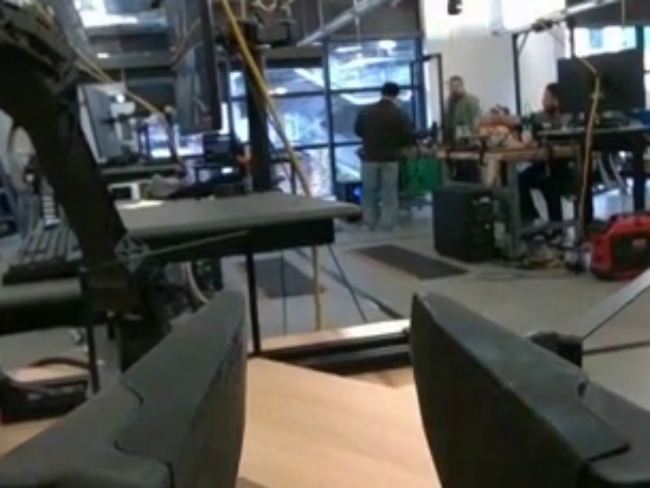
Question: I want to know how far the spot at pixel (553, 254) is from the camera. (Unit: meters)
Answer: 5.01 m

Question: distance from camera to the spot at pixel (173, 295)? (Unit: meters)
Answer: 0.78 m

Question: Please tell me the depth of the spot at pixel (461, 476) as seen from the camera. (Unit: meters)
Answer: 0.09 m

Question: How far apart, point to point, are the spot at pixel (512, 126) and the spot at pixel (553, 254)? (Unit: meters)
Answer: 1.01 m

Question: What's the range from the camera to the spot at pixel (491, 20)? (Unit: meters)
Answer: 5.92 m

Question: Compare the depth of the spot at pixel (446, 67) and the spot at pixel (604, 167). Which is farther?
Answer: the spot at pixel (446, 67)

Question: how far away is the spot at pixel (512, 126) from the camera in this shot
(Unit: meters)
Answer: 5.29 m

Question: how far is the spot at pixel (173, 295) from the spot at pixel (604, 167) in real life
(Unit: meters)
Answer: 4.68 m

